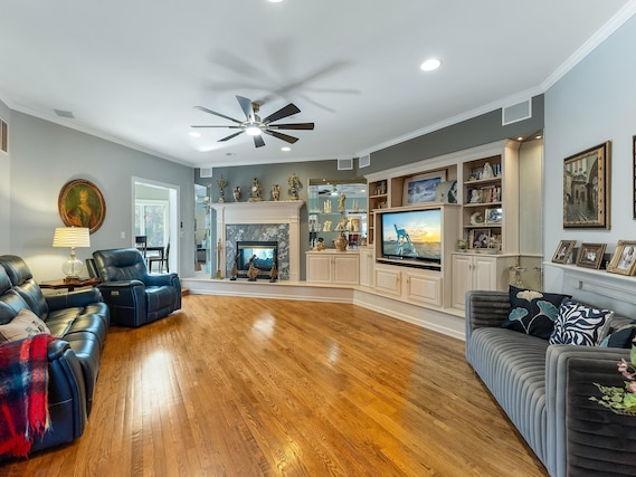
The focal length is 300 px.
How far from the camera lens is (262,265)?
6.51m

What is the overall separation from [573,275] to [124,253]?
18.7 ft

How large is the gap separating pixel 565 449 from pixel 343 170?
529cm

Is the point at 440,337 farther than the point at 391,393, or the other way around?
the point at 440,337

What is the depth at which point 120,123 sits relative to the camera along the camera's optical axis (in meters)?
4.15

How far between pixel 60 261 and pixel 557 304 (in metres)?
5.76

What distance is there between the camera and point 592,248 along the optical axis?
2.55 meters

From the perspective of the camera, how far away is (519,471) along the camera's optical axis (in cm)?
173

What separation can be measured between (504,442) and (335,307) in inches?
140

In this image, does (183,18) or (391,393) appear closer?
(183,18)

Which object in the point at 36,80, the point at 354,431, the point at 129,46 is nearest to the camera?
the point at 354,431

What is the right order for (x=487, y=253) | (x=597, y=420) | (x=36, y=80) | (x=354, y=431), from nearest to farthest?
1. (x=597, y=420)
2. (x=354, y=431)
3. (x=36, y=80)
4. (x=487, y=253)

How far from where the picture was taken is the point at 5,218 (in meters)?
3.38

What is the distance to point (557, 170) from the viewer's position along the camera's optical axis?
3.14m

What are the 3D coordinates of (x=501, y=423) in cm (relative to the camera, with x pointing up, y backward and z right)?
(-129, -216, 126)

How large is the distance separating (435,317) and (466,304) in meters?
1.40

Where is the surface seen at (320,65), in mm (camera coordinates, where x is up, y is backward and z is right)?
(1581, -2762, 13)

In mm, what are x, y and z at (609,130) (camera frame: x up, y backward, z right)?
(832, -2432, 2232)

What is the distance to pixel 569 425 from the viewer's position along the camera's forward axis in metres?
1.50

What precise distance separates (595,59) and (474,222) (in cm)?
206

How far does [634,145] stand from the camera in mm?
2197

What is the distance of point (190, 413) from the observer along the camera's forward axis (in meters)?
2.19
